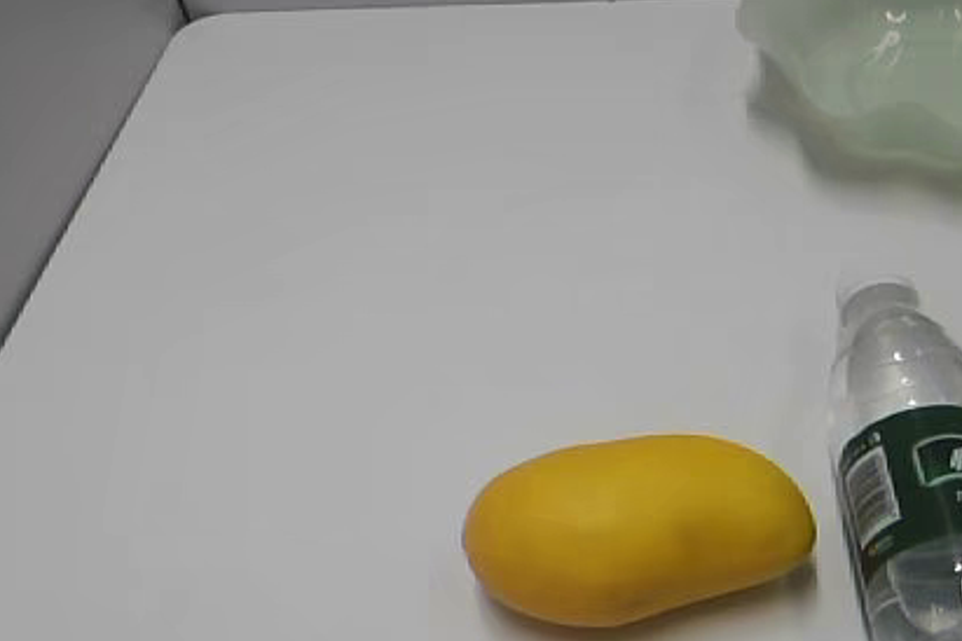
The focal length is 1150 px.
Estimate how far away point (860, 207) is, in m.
0.554
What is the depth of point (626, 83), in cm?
63.4
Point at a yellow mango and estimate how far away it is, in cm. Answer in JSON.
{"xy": [633, 527], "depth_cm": 37.0}
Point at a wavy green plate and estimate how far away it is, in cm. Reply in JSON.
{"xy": [953, 24], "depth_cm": 64.6}
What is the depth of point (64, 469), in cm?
46.3
